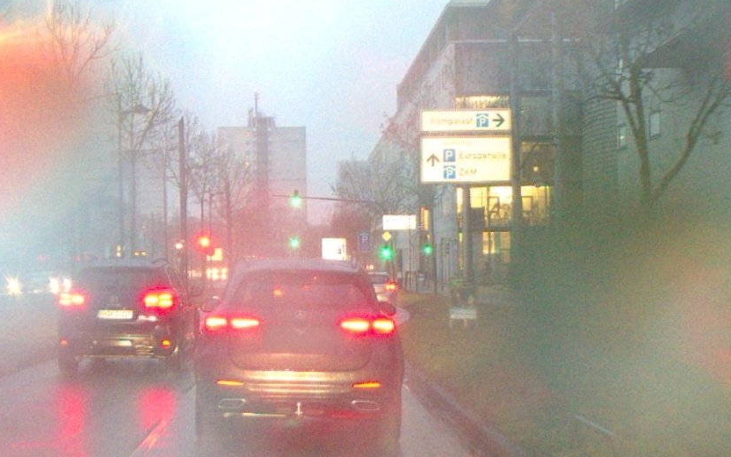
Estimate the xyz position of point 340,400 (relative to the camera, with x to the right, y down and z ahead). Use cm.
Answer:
(-21, 136, 1171)

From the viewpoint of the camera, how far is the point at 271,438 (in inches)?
462

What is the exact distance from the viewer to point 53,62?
119 ft

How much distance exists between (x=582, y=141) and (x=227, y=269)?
20.4m

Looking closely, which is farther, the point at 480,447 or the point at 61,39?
the point at 61,39

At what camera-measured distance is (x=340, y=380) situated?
11.8 m

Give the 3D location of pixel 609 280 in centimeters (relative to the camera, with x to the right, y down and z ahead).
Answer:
(531, 109, 3109)

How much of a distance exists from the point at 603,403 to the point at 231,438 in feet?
12.6

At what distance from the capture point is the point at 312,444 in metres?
11.7

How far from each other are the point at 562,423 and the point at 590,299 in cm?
1916

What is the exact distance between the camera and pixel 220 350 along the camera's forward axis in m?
11.7

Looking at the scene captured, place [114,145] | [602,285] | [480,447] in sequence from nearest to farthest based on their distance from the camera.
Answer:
[480,447], [602,285], [114,145]

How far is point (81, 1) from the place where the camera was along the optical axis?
36.8m

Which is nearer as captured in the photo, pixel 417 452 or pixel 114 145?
pixel 417 452

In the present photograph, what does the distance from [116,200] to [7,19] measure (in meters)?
5.51

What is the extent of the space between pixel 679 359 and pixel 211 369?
998cm

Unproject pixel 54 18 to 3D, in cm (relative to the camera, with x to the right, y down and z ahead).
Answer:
(-804, -519, 3663)

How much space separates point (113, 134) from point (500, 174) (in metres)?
21.5

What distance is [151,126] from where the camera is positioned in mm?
48382

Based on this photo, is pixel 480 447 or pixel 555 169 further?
pixel 555 169

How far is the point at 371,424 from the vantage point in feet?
38.5

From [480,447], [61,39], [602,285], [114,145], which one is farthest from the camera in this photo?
[114,145]

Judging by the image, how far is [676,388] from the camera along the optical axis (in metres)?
15.7
